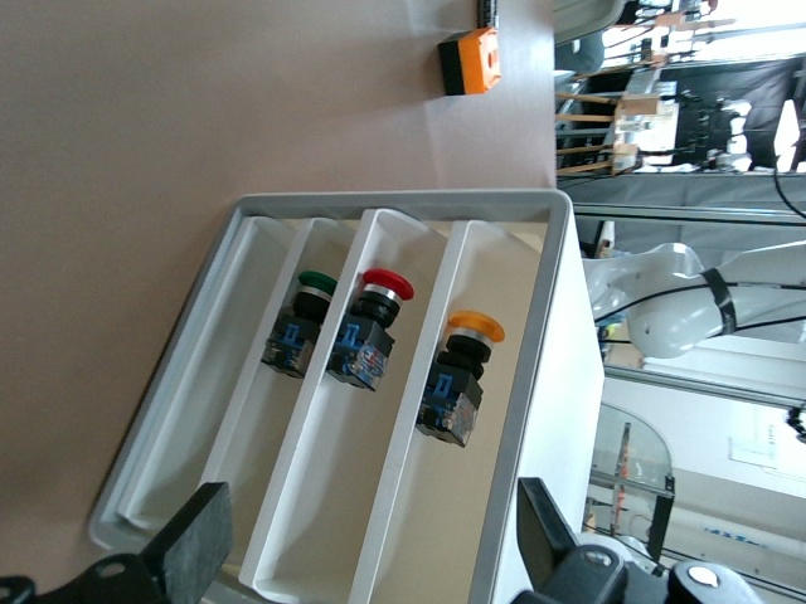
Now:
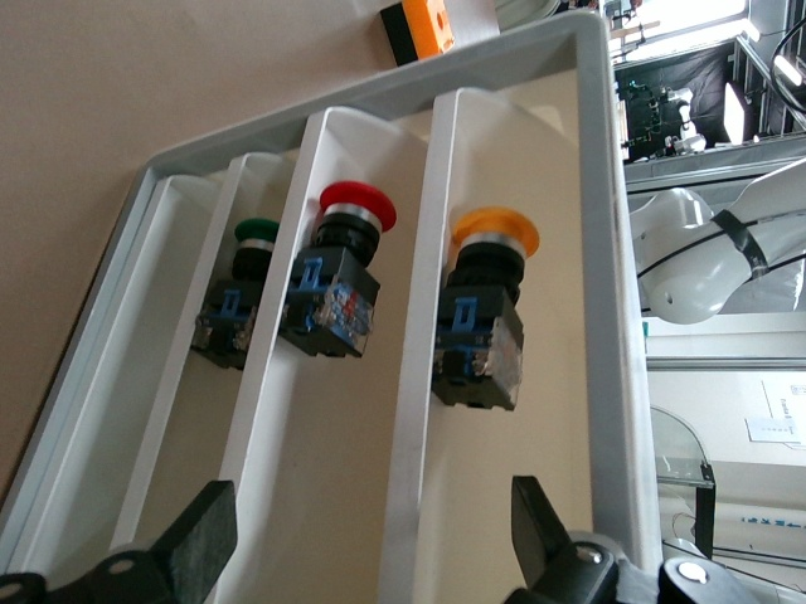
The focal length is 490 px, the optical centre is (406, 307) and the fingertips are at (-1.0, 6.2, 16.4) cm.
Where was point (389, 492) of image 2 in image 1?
[378, 489]
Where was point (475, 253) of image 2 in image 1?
[459, 343]
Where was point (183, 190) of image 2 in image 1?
[262, 227]
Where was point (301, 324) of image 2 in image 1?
[340, 369]
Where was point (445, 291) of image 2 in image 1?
[434, 364]
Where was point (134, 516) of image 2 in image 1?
[217, 465]
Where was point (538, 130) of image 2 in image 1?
[522, 250]
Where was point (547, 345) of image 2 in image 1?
[495, 406]
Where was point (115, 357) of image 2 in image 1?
[206, 349]
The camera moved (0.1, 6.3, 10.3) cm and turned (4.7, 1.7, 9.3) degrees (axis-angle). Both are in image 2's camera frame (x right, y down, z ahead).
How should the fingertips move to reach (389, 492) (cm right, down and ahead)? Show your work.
Match in image 1: (378, 489)
Lens distortion: small
Corrected for the turn = (378, 489) rotated by (-4.7, -1.7, -9.3) degrees = (396, 540)
Disparity in y = 540 - 492 = 48 px
Pixels from centre = 540 - 307 = 233 px
Depth = (focal length × move down - pixels from centre × move ahead) / disparity = (490 × 6.3 - 233 × 10.3) / 48 = (3087 - 2399.9) / 48 = 687.1 / 48 = 14.3 cm
Right of the camera = (x - centre x) × depth / focal length = (389 - 406) × 14.3 / 490 = -0.5 cm
Down from the camera = (y - centre y) × depth / focal length = (492 - 307) × 14.3 / 490 = 5.4 cm
Offset = (right, down, depth) - fingertips = (-0.5, 5.4, 14.3) - (-1.0, 6.2, 16.4) = (0.5, -0.8, -2.1) cm
Would the fingertips close on that exact spot? yes
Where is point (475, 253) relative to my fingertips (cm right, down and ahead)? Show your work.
Match in image 1: (459, 343)
Lens distortion: small
Corrected for the turn = (459, 343) rotated by (-4.7, -1.7, -9.3) degrees = (453, 375)
Disparity in y = 375 - 253 = 122 px
Pixels from centre = 375 - 307 = 68 px
Depth = (focal length × move down - pixels from centre × move ahead) / disparity = (490 × 6.3 - 68 × 10.3) / 122 = (3087 - 700.4) / 122 = 2386.6 / 122 = 19.6 cm
Right of the camera = (x - centre x) × depth / focal length = (475 - 406) × 19.6 / 490 = 2.8 cm
Down from the camera = (y - centre y) × depth / focal length = (253 - 307) × 19.6 / 490 = -2.2 cm
Offset = (right, down, depth) - fingertips = (2.8, -2.2, 19.6) - (-1.0, 6.2, 16.4) = (3.8, -8.4, 3.2) cm
Would the fingertips close on that exact spot? no
